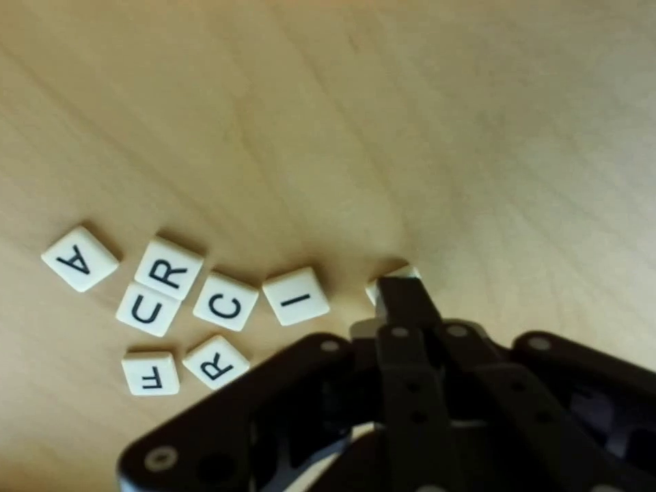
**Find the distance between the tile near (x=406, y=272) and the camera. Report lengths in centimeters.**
~17.2cm

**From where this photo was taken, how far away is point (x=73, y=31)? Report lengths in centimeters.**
~13.6cm

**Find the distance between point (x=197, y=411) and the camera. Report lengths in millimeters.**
~96mm

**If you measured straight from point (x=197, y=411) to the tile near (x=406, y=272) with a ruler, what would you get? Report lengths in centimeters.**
~9.5cm

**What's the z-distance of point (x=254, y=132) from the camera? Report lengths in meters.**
~0.151m

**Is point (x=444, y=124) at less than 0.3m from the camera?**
Yes

